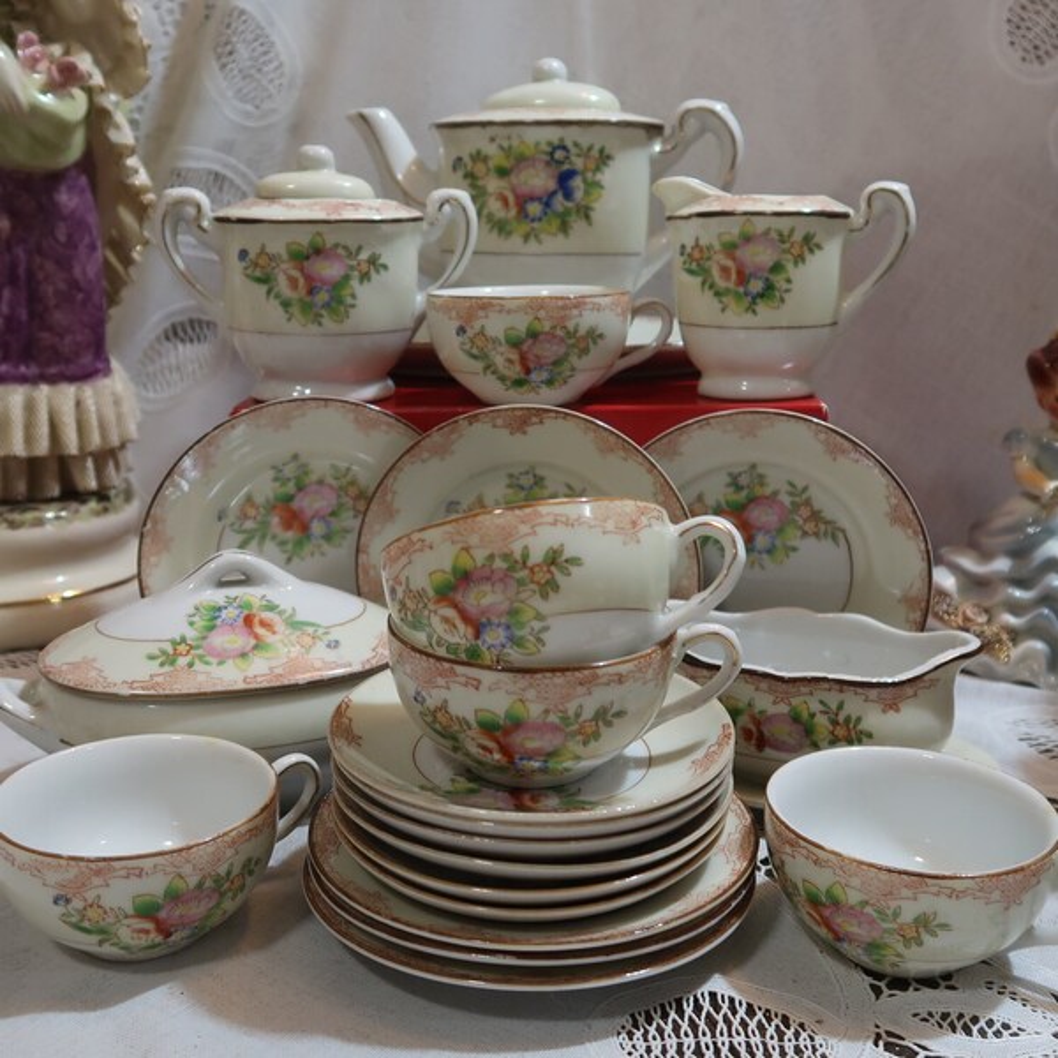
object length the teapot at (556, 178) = 12 centimeters
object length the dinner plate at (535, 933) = 10 centimeters
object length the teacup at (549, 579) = 9 centimeters
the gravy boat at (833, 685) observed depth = 55 centimeters
